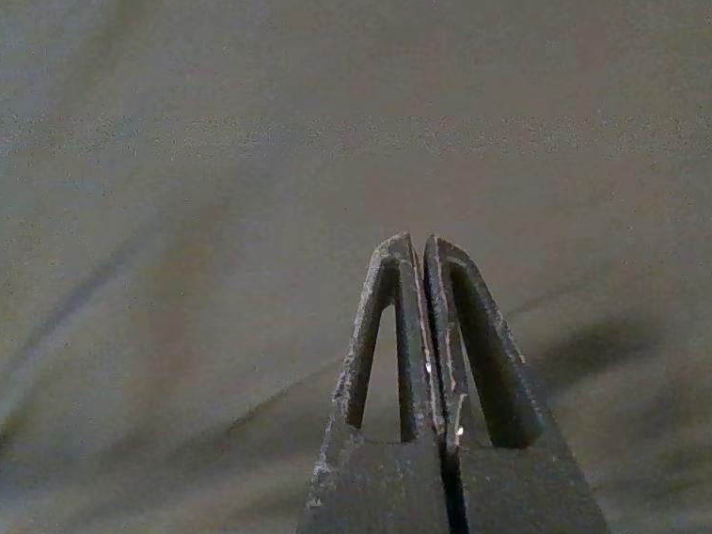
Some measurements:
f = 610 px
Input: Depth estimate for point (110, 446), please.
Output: Depth: 22.2 cm.
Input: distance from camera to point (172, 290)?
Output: It's about 21.1 cm away.
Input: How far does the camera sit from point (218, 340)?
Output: I'd estimate 20.9 cm.
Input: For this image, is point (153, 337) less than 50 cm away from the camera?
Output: yes
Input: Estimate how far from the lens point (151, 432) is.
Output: 21.8 cm, roughly.
